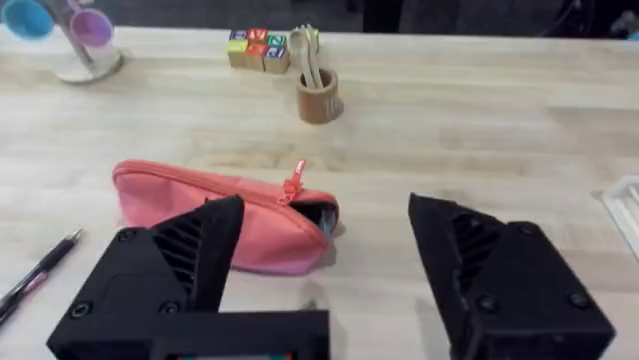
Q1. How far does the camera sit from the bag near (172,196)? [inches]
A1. It's roughly 13.8 in from the lens.

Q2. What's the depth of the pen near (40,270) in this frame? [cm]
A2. Looks like 38.0 cm.

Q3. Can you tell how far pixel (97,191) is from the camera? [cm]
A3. Maybe 44.6 cm.

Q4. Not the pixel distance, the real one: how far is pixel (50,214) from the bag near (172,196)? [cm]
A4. Best guess: 19.3 cm.

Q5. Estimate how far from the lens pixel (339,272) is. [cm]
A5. 38.1 cm, roughly.

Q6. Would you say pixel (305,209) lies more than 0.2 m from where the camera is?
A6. Yep.

